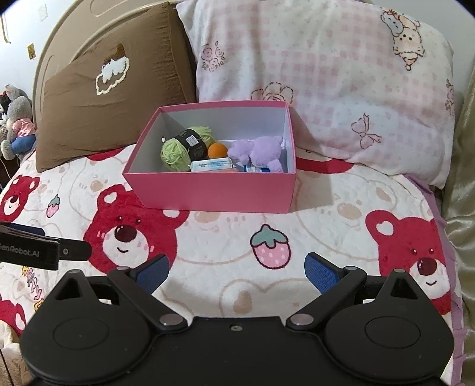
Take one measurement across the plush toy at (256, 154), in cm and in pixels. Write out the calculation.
Physical size ≈ 10.2 cm
Edge pixels: (227, 154), (280, 154)
Apparent size = 280 - 227 = 53 px
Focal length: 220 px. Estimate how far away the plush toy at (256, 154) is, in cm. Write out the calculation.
Distance = focal length × physical size / apparent size = 220 × 10.2 / 53 = 42.3 cm
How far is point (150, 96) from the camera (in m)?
0.459
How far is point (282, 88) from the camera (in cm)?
41.5
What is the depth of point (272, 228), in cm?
37.3
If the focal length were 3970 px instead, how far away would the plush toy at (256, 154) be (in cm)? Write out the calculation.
Distance = focal length × physical size / apparent size = 3970 × 10.2 / 53 = 764.0 cm
